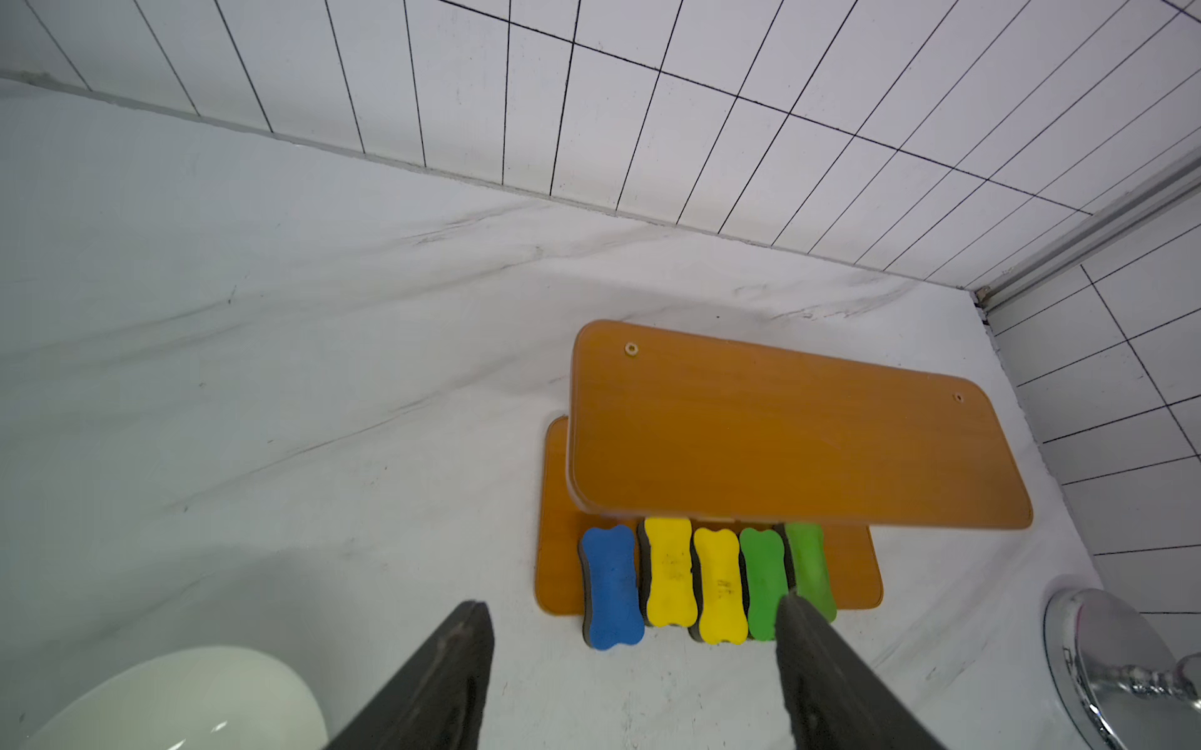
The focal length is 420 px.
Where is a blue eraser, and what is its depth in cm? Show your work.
Pixel: (615, 626)
Endpoints: (584, 590), (636, 585)
Size in the image = √((636 - 584)² + (590 - 585)²) = 52 px
Actual size ≈ 3.5 cm
Distance = focal length · actual size / size in the image = 420 · 3.5 / 52 = 28.3 cm
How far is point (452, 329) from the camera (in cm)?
35.6
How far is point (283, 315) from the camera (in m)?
0.320
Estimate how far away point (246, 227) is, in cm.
34.2
